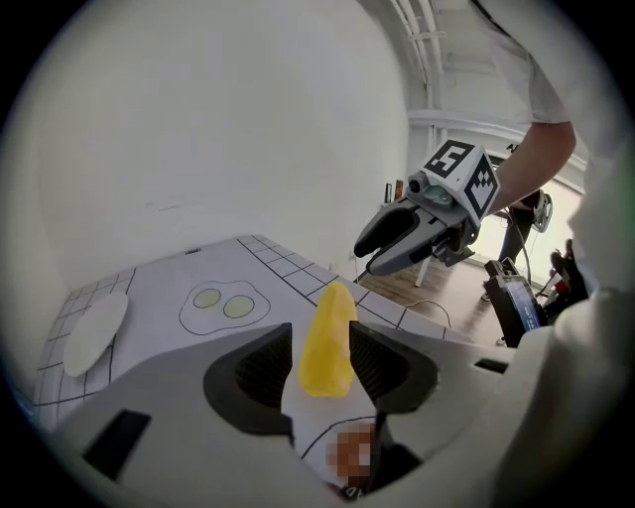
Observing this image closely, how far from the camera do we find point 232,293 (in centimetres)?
22.3

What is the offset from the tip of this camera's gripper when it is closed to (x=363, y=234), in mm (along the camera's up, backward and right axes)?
(80, -104, 56)

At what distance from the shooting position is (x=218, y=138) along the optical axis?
30.4 centimetres

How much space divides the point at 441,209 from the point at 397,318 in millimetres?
161

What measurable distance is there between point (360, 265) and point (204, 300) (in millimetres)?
1250

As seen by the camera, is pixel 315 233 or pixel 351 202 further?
pixel 351 202

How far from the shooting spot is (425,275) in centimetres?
159.0

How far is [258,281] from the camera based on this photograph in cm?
26.2

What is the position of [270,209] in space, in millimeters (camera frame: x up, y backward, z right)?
(152, -508, -176)

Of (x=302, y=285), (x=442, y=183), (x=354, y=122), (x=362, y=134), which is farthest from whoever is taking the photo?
(x=362, y=134)

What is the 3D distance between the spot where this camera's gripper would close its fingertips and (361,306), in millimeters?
132

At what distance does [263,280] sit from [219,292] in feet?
0.261

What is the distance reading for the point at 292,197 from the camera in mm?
564

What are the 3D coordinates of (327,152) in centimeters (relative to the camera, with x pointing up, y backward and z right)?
(47.2, -62.8, 3.8)

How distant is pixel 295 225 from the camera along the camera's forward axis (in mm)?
620

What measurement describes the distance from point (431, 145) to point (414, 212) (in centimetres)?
242.2

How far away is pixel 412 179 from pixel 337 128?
69.7cm

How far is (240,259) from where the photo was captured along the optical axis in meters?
0.327

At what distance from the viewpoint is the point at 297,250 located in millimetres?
673

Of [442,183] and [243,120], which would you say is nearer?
[442,183]

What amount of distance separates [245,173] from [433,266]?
2.331m

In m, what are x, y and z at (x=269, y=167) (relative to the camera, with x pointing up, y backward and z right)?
(0.288, -0.451, -0.170)

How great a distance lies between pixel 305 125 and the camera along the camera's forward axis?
0.487 m

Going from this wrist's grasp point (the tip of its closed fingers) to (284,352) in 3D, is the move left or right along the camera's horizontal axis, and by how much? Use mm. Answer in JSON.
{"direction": "left", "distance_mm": 30}

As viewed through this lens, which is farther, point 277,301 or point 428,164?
point 277,301

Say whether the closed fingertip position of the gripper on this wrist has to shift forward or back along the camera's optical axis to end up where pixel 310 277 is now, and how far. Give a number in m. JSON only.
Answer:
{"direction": "forward", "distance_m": 0.178}

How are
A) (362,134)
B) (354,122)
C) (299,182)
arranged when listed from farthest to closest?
(362,134), (354,122), (299,182)
